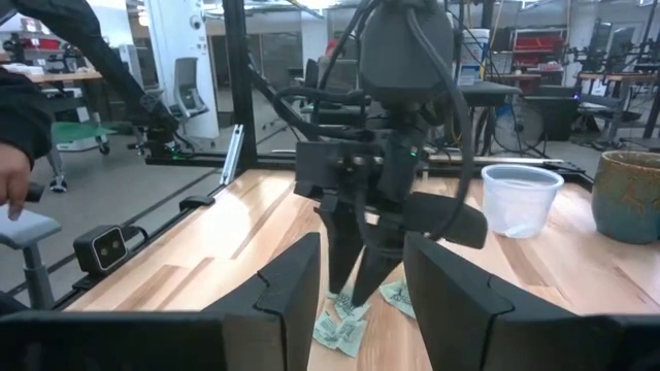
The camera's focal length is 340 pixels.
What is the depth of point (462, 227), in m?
0.232
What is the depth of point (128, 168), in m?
3.621
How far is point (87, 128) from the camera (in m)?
3.486
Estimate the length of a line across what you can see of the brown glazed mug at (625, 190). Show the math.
Actual size ≈ 13.5 cm
Edge pixels: (625, 152), (625, 241)
Apparent size = 241 − 152 = 89 px
